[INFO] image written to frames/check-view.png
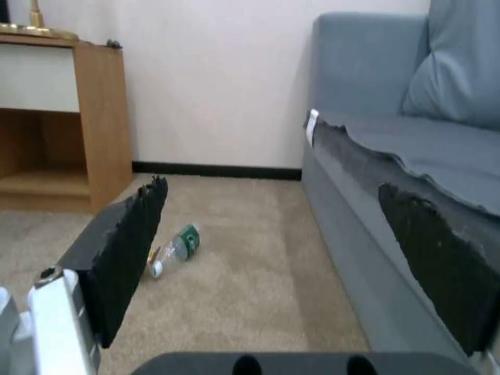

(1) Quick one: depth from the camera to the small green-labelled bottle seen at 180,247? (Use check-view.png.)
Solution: approx. 714 millimetres
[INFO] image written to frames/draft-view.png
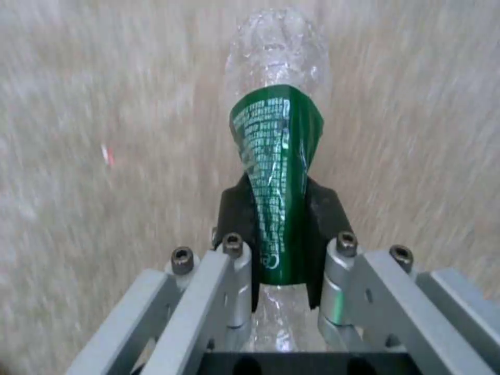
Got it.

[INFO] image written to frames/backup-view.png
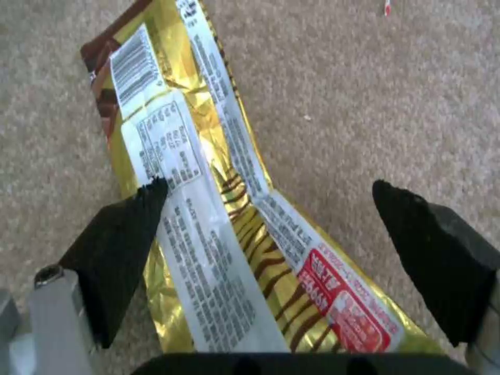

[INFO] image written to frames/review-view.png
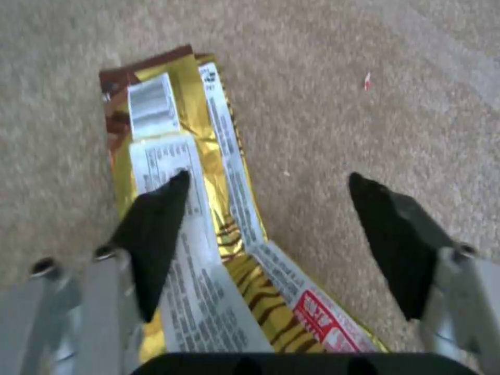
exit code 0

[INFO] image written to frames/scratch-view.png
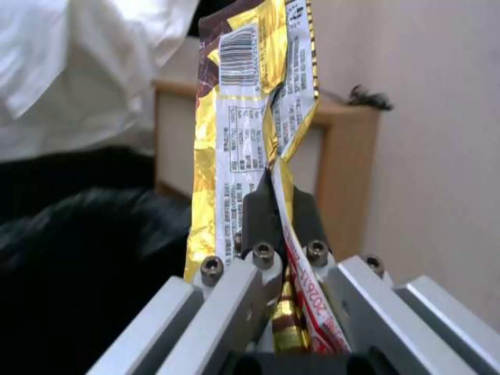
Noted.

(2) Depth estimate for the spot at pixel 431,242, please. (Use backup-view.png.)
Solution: approx. 87 millimetres
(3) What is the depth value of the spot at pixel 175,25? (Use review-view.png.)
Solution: approx. 192 millimetres
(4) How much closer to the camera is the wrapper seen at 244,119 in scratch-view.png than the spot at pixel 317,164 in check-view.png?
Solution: 794 millimetres
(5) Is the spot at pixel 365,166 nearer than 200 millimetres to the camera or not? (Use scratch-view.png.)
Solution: no
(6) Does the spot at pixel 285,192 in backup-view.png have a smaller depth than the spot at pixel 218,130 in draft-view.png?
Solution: yes
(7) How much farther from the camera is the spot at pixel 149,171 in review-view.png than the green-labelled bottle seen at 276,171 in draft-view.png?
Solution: 24 millimetres
